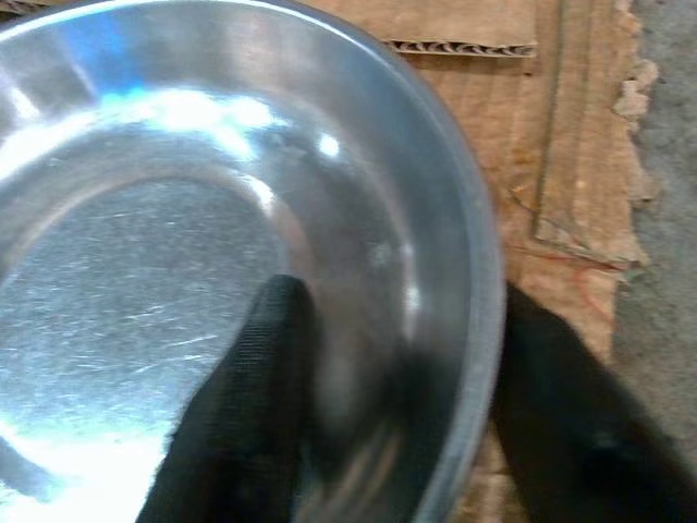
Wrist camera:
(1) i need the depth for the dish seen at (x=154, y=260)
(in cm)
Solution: approximately 12.2cm
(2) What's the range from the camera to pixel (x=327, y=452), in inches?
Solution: approximately 3.6in
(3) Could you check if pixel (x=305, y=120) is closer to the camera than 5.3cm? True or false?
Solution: false
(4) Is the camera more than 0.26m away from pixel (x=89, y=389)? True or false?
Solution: false
